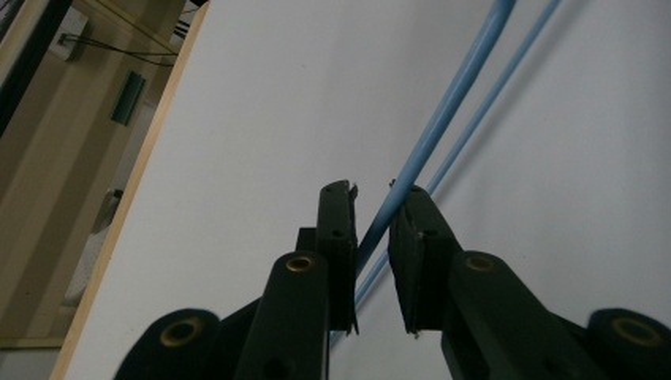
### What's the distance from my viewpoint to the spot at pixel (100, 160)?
Estimated at 123.5 cm.

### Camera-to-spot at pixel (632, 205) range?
Its depth is about 12.3 cm.

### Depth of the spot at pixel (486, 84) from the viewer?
The camera is 17.3 cm from the spot at pixel (486, 84).

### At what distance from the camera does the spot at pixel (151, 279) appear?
Looks like 30.6 cm.

